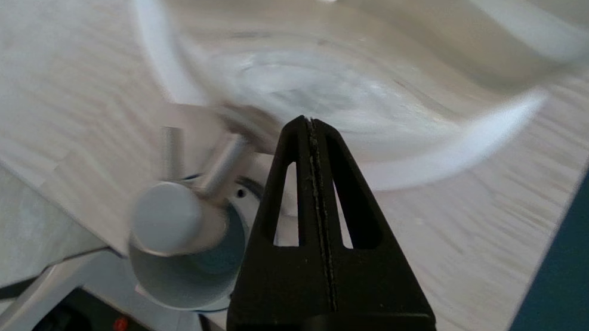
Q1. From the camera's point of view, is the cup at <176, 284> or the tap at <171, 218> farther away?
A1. the cup

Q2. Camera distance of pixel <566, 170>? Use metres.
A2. 0.425 metres

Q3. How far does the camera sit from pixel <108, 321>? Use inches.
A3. 33.7 inches

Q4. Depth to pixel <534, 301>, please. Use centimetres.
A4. 40.1 centimetres

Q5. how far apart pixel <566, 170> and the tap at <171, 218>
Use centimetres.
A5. 44.7 centimetres

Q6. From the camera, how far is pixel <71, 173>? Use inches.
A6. 15.1 inches

